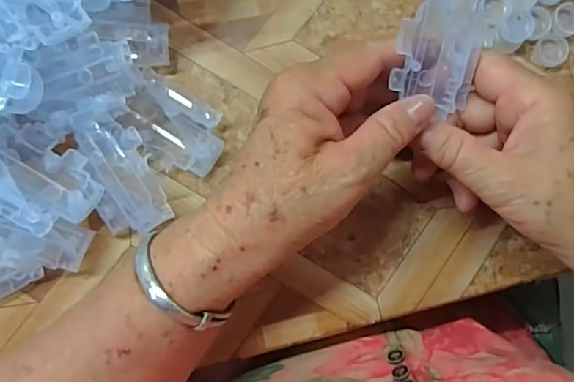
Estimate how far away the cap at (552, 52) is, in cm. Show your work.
Endpoints: (531, 52), (569, 52)
Actual span ≈ 2.5 cm
Apparent span = 569 − 531 = 38 px
Focal length ≈ 490 px
Distance from the camera = focal length × actual span / apparent span = 490 × 2.5 / 38 = 32.2 cm
